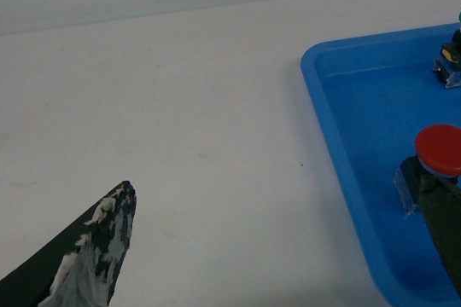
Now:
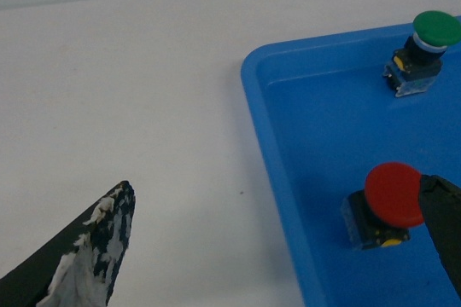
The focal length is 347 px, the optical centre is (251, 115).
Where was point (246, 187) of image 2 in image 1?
[306, 160]
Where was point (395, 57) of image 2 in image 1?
[443, 50]
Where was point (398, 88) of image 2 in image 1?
[447, 79]
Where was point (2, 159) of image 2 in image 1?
[104, 133]
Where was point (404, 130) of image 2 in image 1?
[454, 117]
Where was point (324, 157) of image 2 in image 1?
[378, 137]
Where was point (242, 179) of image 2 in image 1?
[303, 154]
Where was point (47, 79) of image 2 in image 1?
[137, 74]
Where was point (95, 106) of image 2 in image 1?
[176, 94]
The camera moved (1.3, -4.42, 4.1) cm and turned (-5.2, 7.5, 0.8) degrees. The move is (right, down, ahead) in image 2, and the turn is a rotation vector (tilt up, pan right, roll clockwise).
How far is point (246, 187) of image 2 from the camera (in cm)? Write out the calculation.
Same point in image 1: (306, 160)
Lens distortion: small
Without the rotation = (306, 160) rotated by (5.2, -7.5, -0.8) degrees = (260, 127)
Shift in y = 127 - 187 = -60 px
Pixels from centre = 127 - 115 = 12 px
Depth = (focal length · move down - pixels from centre · move ahead) / shift = (347 · (-4.42) - 12 · 4.1) / (-60) = (-1533.74 - 49.2) / (-60) = -1582.94 / (-60) = 26.4 cm
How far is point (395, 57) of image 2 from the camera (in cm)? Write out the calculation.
Same point in image 1: (443, 50)
Lens distortion: small
Without the rotation = (443, 50) rotated by (5.2, -7.5, -0.8) degrees = (390, 19)
Shift in y = 19 - 57 = -38 px
Pixels from centre = 19 - 115 = -96 px
Depth = (focal length · move down - pixels from centre · move ahead) / shift = (347 · (-4.42) - (-96) · 4.1) / (-38) = (-1533.74 - (-393.6)) / (-38) = -1140.14 / (-38) = 30.0 cm
